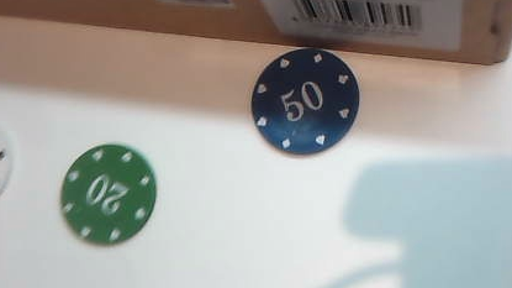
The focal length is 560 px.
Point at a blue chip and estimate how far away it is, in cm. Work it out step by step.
Location: (305, 99)
Edges: (252, 101), (358, 101)
Size in pixels = 358 − 252 = 106 px
Real size ≈ 3.8 cm
Distance = focal length × real size / size in pixels = 560 × 3.8 / 106 = 20.1 cm
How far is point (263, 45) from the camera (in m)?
0.205
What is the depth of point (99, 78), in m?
0.219
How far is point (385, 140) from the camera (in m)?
0.189
